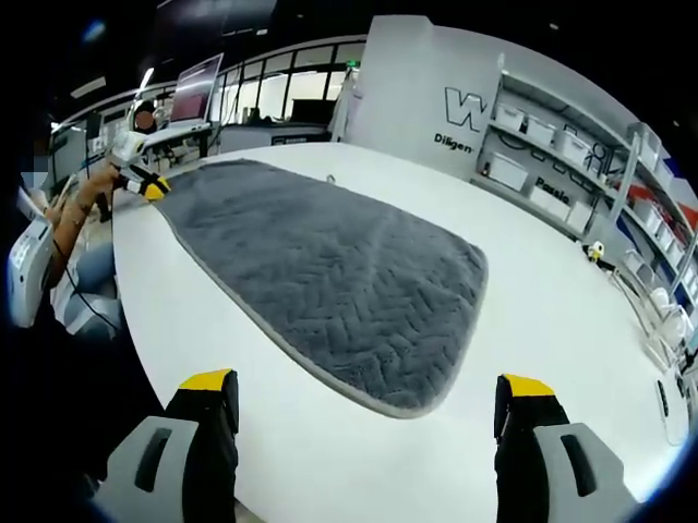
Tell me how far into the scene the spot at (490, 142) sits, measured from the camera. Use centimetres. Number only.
197.7
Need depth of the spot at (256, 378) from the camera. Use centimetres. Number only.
13.9
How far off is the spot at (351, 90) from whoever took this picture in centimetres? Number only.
211.4
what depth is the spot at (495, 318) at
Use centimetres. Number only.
23.4
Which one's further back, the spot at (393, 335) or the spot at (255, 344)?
spot at (393, 335)
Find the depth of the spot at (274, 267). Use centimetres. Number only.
22.7
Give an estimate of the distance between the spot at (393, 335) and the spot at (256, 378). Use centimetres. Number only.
11.3
